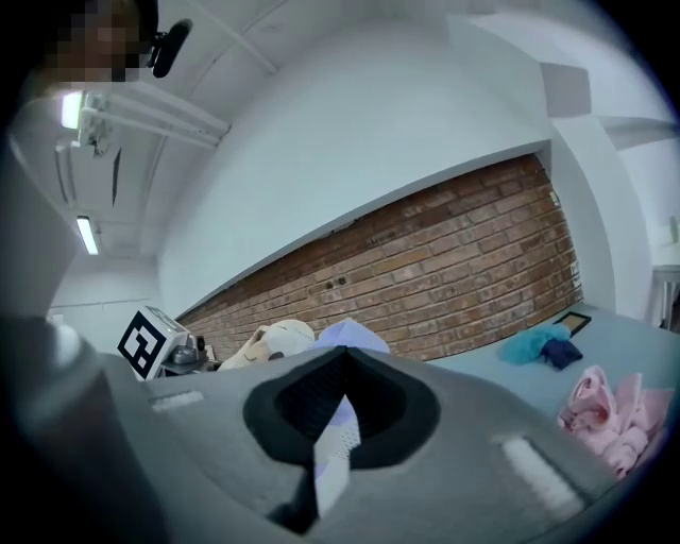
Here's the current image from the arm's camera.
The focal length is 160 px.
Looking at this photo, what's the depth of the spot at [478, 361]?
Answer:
Maybe 42.2 cm.
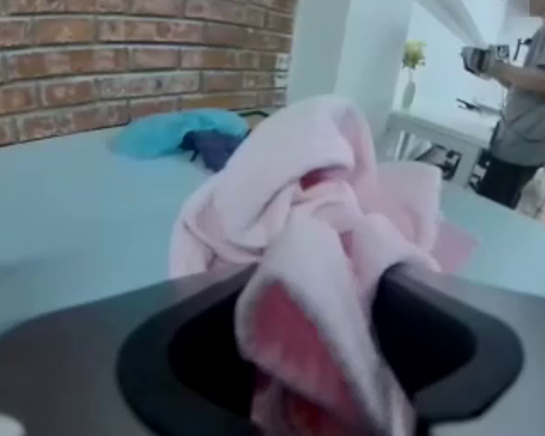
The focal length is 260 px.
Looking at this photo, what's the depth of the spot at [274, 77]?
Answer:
Maybe 71.1 cm.
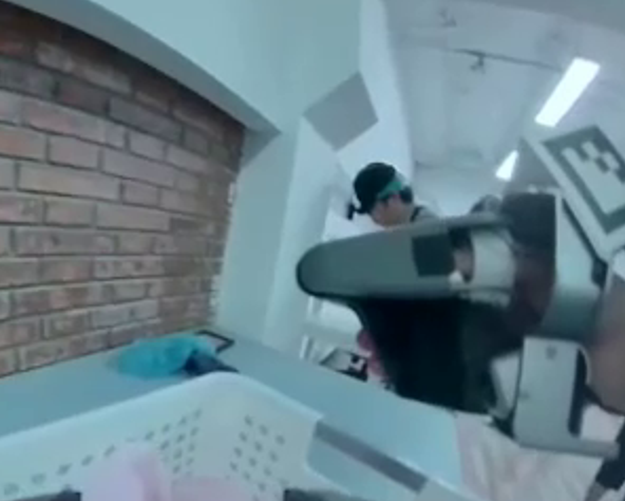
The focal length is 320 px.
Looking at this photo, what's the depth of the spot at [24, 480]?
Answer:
Maybe 8.4 cm.
